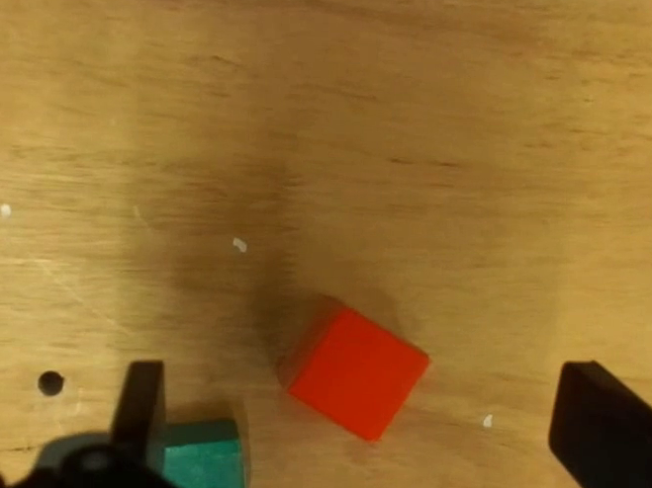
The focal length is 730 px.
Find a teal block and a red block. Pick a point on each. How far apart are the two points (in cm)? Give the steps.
Teal block: at (205, 469), depth ~ 24.4 cm
Red block: at (354, 368), depth ~ 23.9 cm
Gap across the image ~ 6.0 cm
Depth gap = 24.4 - 23.9 = 0.5 cm
Distance = sqrt(gap across the image**2 + depth gap**2) = sqrt(6.0**2 + 0.5**2) = 6.0 cm
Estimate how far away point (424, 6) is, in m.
0.25
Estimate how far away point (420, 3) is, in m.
0.25
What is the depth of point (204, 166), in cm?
25.5
